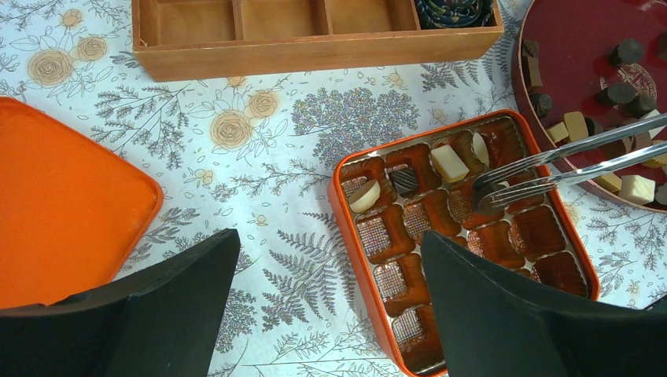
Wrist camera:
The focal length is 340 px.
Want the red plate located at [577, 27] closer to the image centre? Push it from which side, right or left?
right
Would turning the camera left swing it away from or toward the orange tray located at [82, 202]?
toward
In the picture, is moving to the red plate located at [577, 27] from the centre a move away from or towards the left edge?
away from
